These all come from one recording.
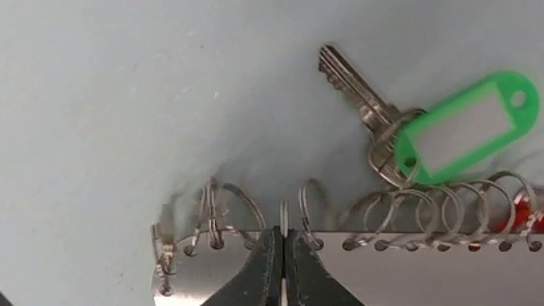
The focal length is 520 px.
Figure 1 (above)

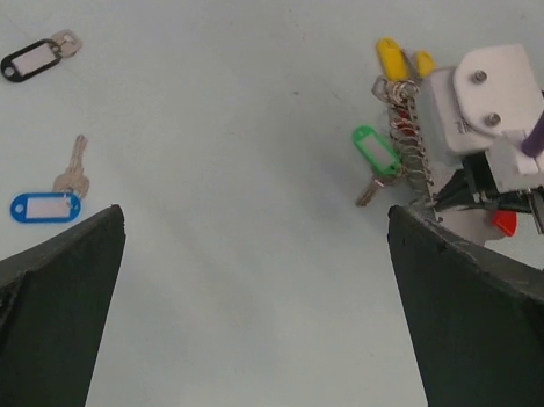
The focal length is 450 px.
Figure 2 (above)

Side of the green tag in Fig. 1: right.
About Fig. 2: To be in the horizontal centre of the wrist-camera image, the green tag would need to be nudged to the left.
